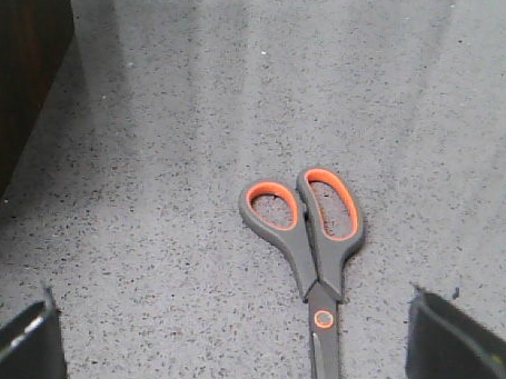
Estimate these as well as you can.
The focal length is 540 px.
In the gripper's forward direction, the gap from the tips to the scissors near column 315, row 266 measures 18.0 centimetres.
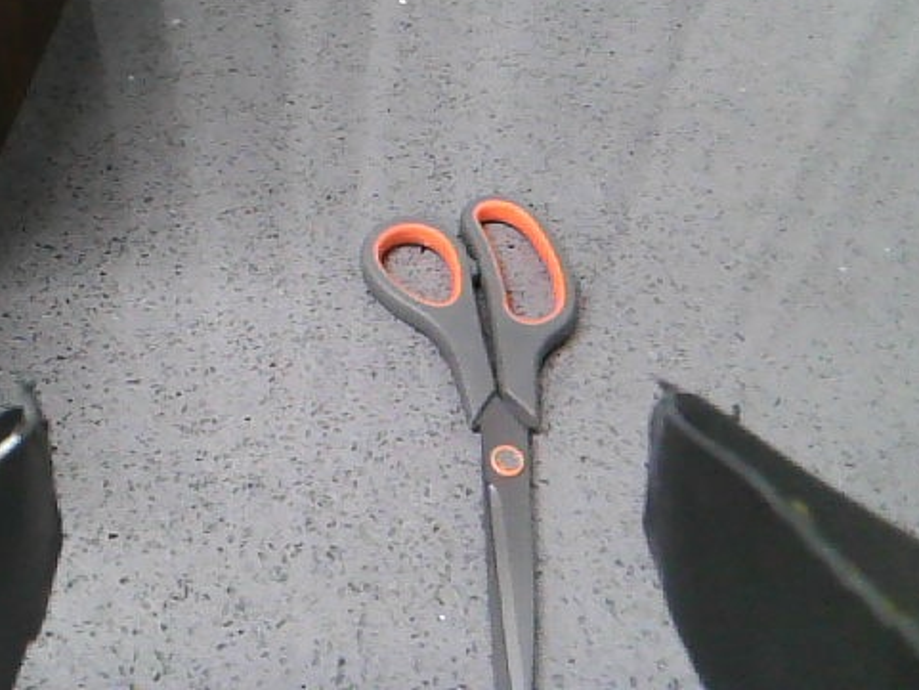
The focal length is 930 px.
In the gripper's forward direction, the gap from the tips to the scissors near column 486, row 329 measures 19.9 centimetres.
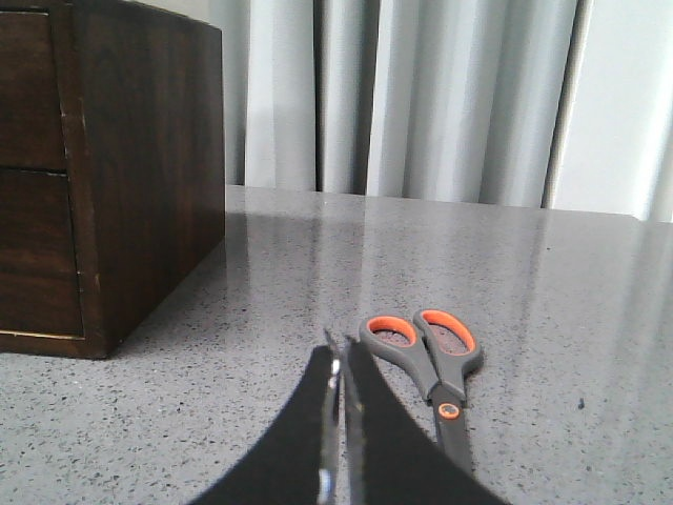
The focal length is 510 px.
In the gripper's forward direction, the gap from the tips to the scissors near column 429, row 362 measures 16.7 centimetres.
